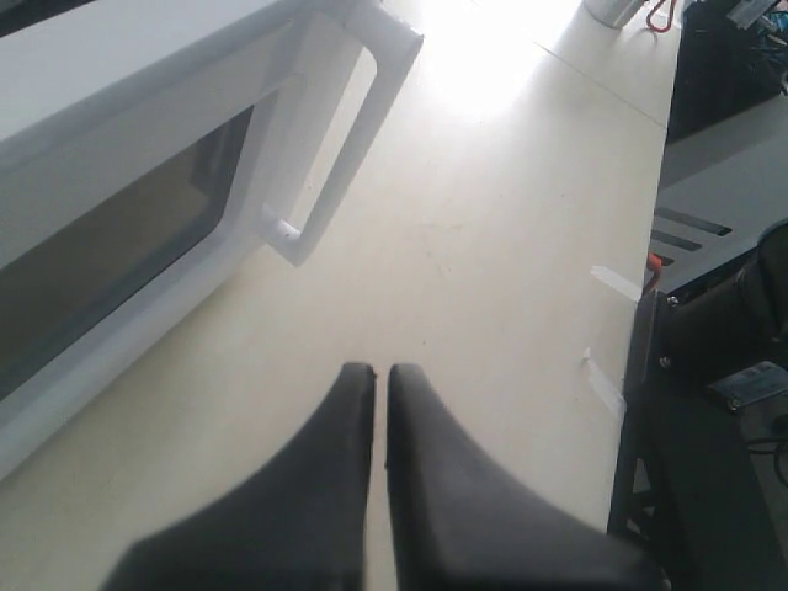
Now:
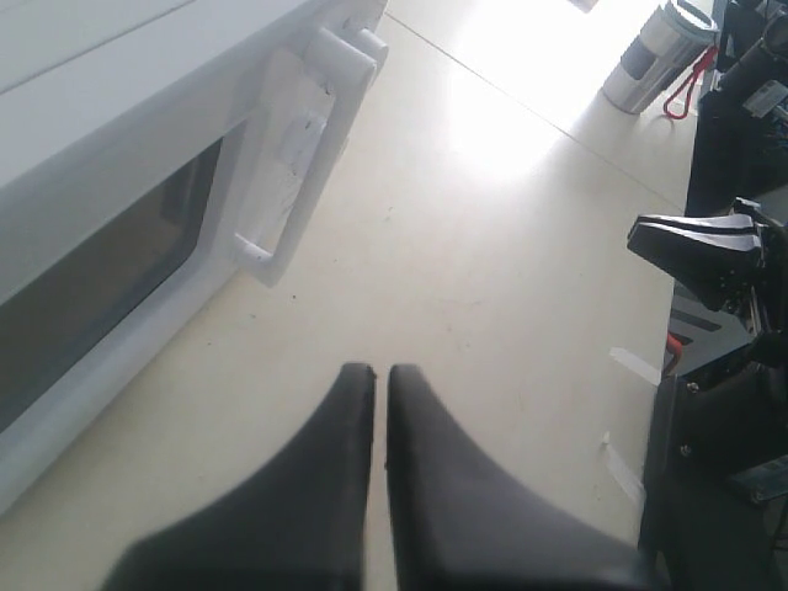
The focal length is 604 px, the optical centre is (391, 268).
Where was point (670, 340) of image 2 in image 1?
[651, 258]
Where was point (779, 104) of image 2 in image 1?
[765, 13]
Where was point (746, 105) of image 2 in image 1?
[731, 16]
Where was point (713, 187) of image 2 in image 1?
[696, 104]
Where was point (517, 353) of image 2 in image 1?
[499, 276]
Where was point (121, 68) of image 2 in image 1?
out of view
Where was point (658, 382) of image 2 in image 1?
[638, 298]
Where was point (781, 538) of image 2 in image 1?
[757, 442]
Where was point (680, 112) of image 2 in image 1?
[663, 25]
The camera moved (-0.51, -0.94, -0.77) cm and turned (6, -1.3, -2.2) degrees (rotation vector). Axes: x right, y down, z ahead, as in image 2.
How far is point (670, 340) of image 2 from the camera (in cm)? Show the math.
Same point in image 1: (651, 258)
Lens distortion: small
With the camera's turn undone = (651, 258) rotated by (-6, 1.3, 2.2) degrees = (668, 332)
Shift in y = 332 - 340 = -8 px, too small to triangulate
Estimated depth: about 64.8 cm
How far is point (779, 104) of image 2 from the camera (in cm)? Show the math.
Same point in image 1: (765, 13)
Lens distortion: small
With the camera's turn undone = (765, 13) rotated by (-6, 1.3, 2.2) degrees = (778, 96)
Shift in y = 96 - 104 = -8 px, too small to triangulate
Estimated depth: about 96.7 cm
